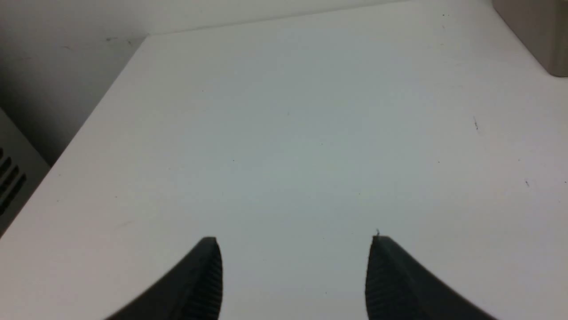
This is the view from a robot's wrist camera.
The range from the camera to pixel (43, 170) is 69 centimeters.
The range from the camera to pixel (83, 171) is 40 centimeters.
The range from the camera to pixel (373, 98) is 41 centimeters.
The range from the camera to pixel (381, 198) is 31 centimeters.
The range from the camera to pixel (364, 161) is 34 centimeters.
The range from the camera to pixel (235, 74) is 50 centimeters.
